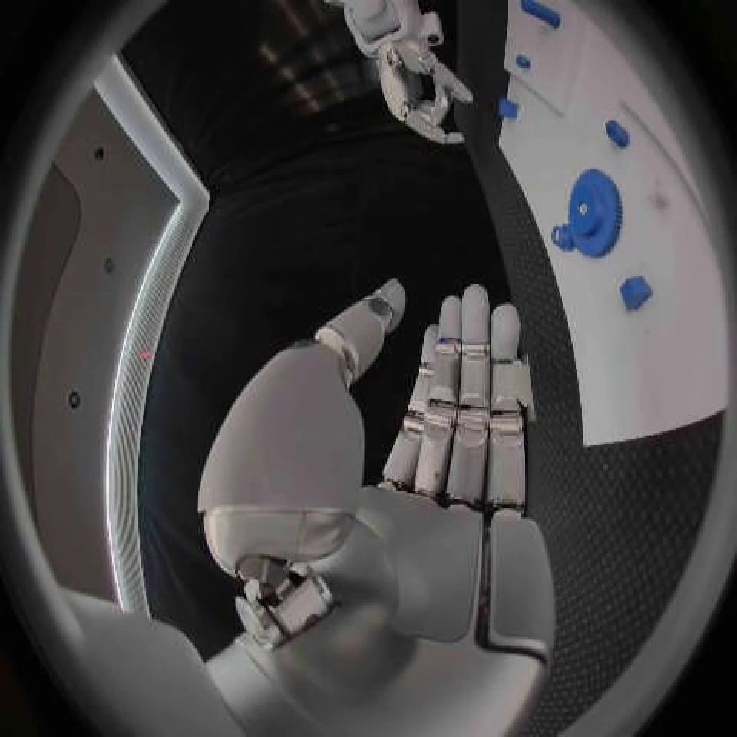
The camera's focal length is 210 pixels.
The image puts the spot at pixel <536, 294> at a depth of 21.1 cm.
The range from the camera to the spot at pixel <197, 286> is 95.5 cm.
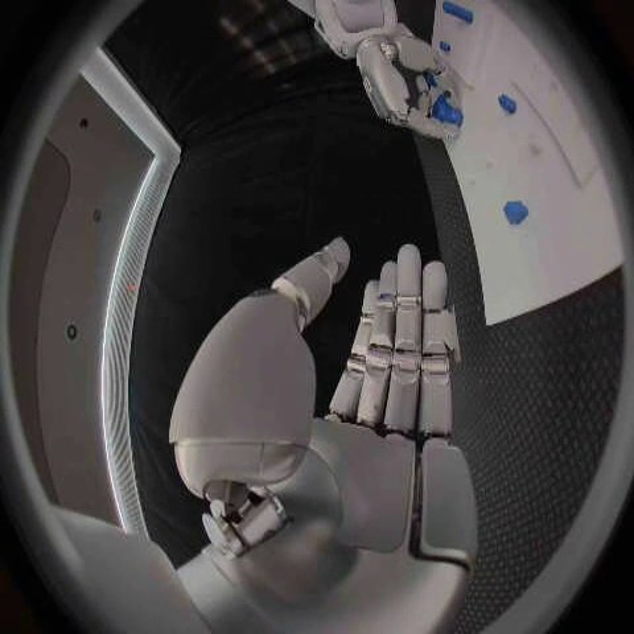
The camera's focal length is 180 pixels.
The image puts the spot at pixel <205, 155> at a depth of 105.2 cm.
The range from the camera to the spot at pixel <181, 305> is 78.0 cm.
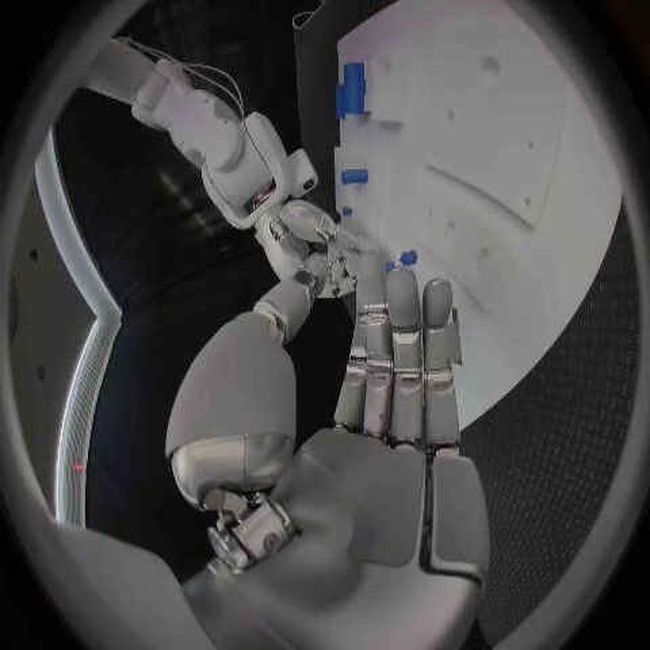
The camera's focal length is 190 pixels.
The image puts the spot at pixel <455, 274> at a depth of 13.8 cm.
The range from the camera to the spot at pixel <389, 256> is 24.0 cm.
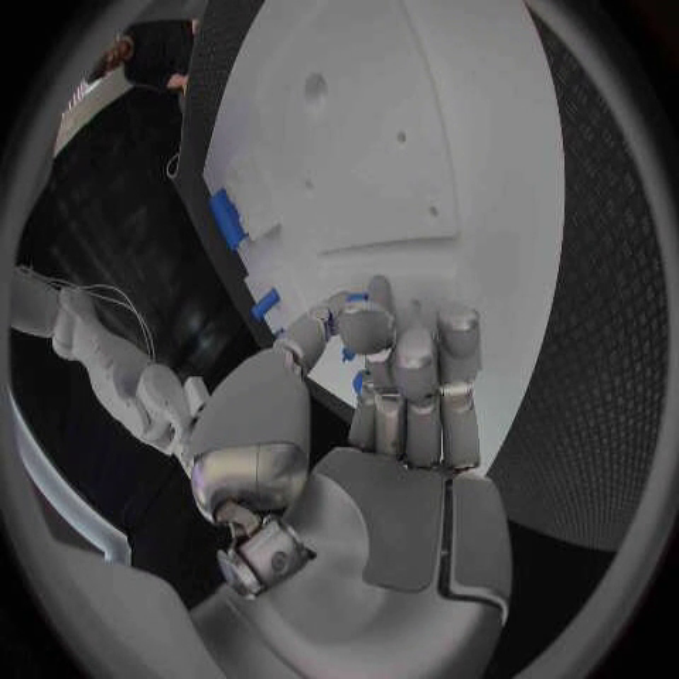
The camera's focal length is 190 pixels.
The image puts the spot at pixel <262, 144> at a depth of 11.5 cm.
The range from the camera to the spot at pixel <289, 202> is 13.6 cm.
